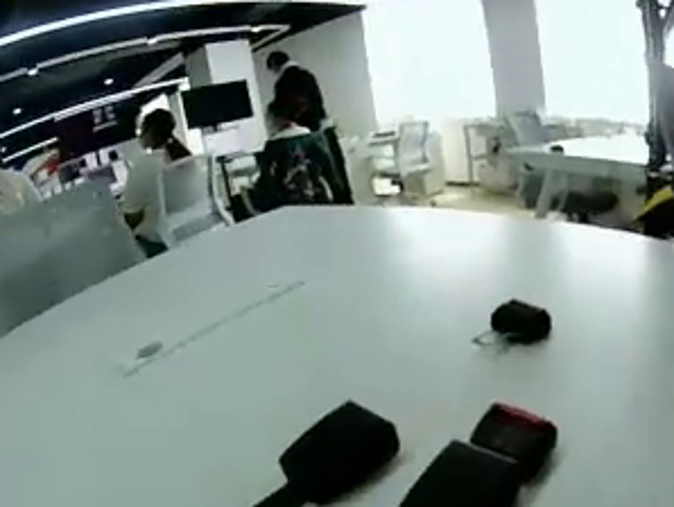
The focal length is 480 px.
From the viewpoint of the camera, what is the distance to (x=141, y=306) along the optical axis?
28.93 inches

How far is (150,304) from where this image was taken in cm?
73.6

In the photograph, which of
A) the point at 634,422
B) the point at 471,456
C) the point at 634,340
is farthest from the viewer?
the point at 634,340

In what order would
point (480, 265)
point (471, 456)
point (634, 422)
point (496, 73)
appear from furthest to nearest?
1. point (496, 73)
2. point (480, 265)
3. point (634, 422)
4. point (471, 456)

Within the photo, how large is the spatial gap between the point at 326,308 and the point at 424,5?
4.92 meters

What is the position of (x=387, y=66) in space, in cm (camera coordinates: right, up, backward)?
(50.7, 208.4, -497.8)

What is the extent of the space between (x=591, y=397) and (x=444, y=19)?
491.5 cm

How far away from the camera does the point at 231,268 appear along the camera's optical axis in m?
0.82

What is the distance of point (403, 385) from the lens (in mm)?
392

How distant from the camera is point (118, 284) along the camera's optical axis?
0.91m

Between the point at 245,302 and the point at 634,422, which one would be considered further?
the point at 245,302

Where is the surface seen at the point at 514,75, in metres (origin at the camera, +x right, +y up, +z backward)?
(1.574, 1.757, -4.085)

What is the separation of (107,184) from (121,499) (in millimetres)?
1054

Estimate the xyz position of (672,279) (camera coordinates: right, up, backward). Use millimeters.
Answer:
(437, -5, -522)

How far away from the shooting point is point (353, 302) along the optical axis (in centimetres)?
58.4

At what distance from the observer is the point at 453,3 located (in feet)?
14.22

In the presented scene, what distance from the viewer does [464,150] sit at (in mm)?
4576

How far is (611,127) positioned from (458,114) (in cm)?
150.4

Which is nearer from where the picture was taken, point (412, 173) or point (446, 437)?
point (446, 437)

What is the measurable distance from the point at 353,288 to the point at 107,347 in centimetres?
34.8

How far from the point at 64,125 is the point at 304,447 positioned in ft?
22.27

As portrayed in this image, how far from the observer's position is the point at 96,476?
1.117 feet

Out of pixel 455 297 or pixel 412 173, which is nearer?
pixel 455 297
